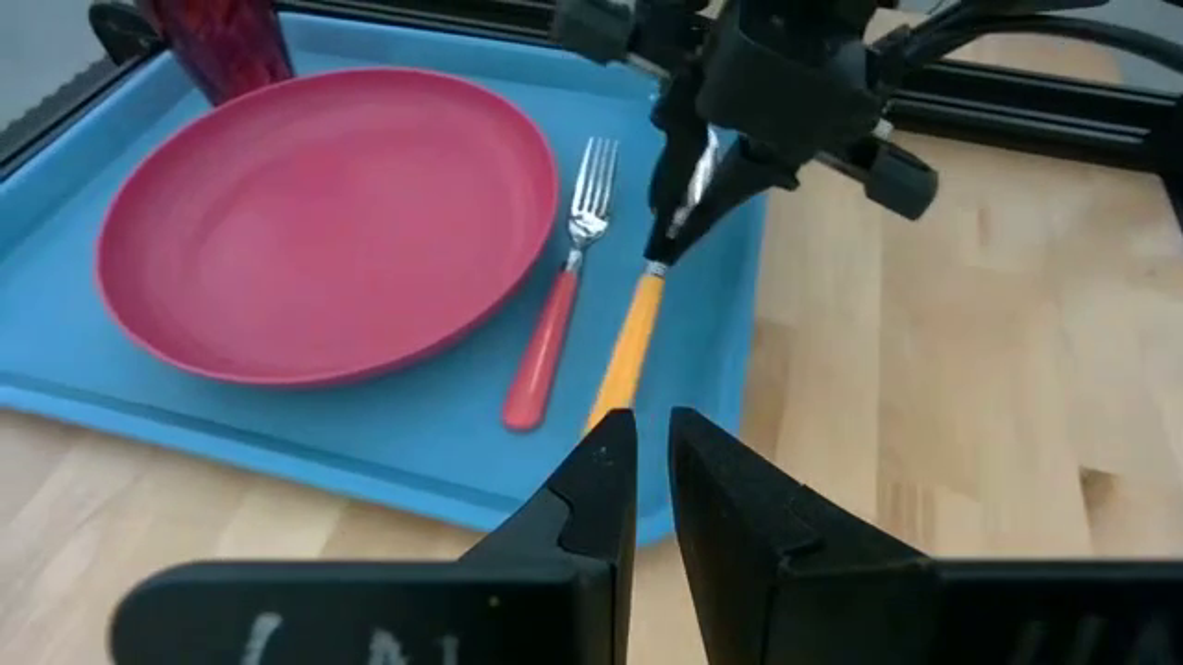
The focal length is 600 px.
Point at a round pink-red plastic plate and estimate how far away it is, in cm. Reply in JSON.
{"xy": [326, 229], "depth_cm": 36.4}
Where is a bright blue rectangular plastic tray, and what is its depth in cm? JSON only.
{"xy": [396, 440], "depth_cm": 29.0}
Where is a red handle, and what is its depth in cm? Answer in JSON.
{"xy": [524, 412], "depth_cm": 29.3}
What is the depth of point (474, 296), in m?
0.327
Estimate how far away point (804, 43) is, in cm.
20.3
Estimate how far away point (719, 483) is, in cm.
7.5
